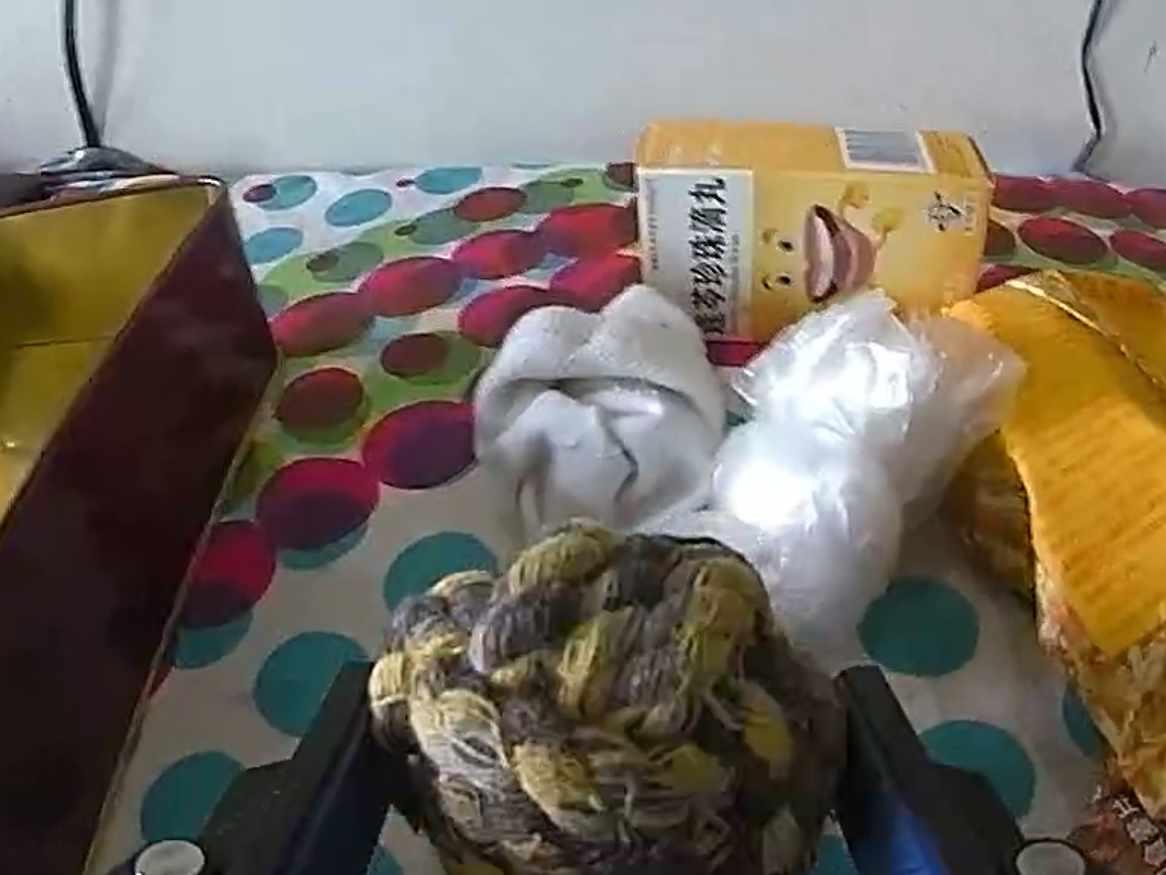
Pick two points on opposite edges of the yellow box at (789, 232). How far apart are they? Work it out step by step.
Physical size ≈ 8.6 cm
Opposite edges: (635, 228), (987, 238)
Size in pixels = √((987 - 635)² + (238 - 228)²) = 352 px
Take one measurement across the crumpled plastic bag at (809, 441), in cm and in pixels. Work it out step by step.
Physical size ≈ 3.8 cm
Opposite edges: (741, 399), (921, 511)
Size in pixels = √((921 - 741)² + (511 - 399)²) = 212 px
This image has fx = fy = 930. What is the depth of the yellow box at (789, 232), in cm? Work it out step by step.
Depth = focal length × physical size / size in pixels = 930 × 8.6 / 352 = 22.7 cm
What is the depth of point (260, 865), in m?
0.074
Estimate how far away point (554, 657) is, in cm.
9.3
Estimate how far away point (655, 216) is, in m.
0.220
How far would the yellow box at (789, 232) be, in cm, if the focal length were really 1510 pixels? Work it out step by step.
Depth = focal length × physical size / size in pixels = 1510 × 8.6 / 352 = 36.9 cm
